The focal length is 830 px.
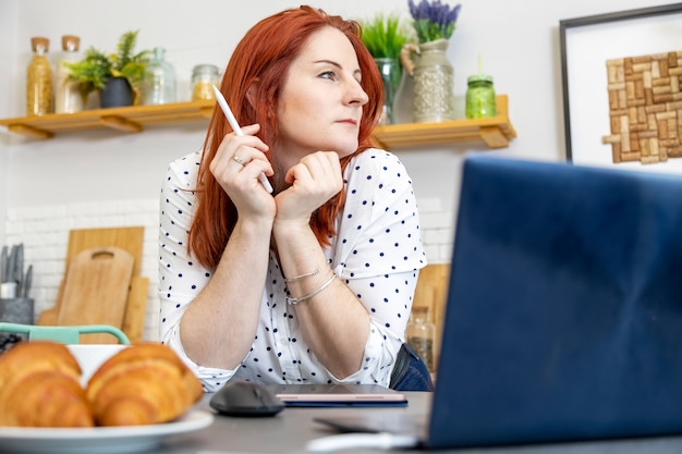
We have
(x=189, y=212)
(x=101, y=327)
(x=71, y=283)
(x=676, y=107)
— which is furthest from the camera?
(x=71, y=283)

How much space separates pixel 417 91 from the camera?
2.93 m

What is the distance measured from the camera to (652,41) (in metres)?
2.80

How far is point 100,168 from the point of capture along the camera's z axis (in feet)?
11.3

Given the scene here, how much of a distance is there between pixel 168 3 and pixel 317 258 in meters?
2.39

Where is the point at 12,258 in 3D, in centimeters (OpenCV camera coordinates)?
(-134, 13, 340)

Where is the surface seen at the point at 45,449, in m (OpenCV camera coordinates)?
(-0.17, 0.13, 0.49)

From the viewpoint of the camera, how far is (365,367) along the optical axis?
1.34 m

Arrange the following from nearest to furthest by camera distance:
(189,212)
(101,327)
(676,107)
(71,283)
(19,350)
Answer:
(19,350) < (189,212) < (101,327) < (676,107) < (71,283)

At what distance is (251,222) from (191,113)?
77.1 inches

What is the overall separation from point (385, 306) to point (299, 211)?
0.21 meters

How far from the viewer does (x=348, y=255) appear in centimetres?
146

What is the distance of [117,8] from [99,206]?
84 cm

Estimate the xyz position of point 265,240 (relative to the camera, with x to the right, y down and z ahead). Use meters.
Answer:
(-0.12, 0.02, 1.36)

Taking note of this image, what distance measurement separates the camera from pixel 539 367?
1.67 feet

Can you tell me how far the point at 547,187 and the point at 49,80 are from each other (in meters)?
3.33

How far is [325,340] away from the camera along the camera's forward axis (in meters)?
1.34

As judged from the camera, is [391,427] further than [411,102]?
No

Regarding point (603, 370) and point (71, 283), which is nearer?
point (603, 370)

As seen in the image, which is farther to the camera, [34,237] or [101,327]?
[34,237]

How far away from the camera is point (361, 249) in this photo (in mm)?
1435

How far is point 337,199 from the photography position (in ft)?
5.01

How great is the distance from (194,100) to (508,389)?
111 inches
